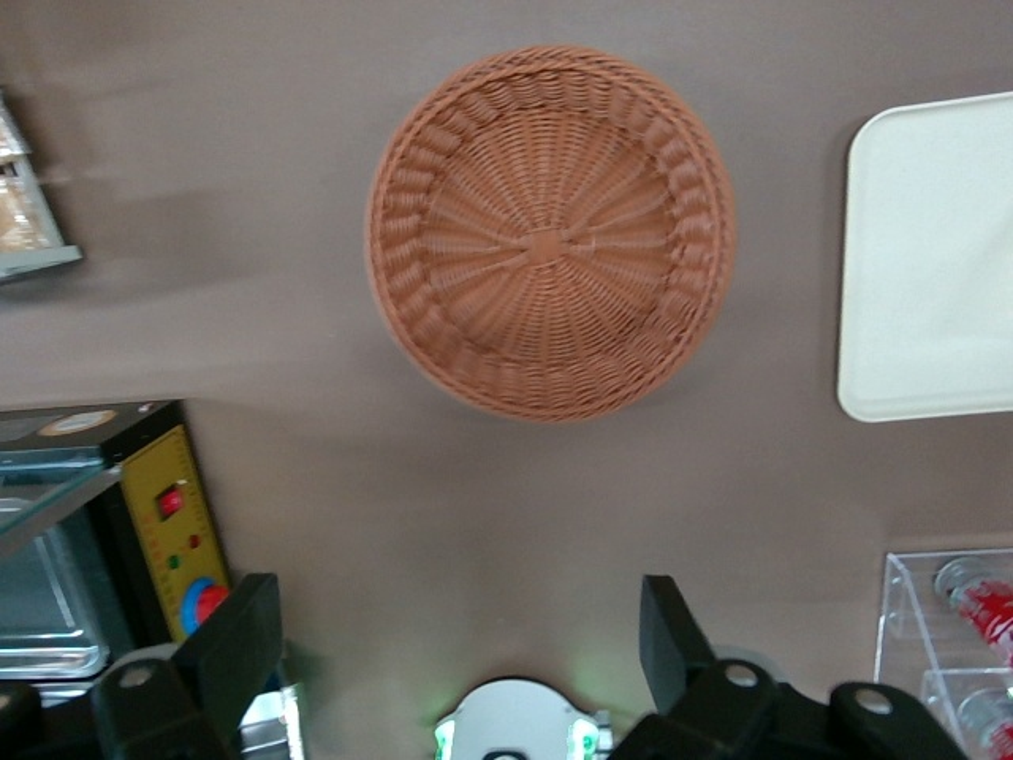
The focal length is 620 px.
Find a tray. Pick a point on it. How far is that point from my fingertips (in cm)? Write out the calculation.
Where the fingertips would meet: pixel (465, 585), depth: about 16.3 cm
Tray: pixel (928, 263), depth: about 52.0 cm
Ahead = object depth - fingertip depth = 52.0 - 16.3 = 35.7 cm
Right of the fingertips: about 36.8 cm
Down from the fingertips: about -15.9 cm
Total distance = sqrt(ahead^2 + right^2 + down^2) = sqrt(35.7^2 + 36.8^2 + (-15.9)^2) = 53.7 cm
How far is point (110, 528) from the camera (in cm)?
52.0
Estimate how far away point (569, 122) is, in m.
0.497
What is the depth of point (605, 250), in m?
0.527
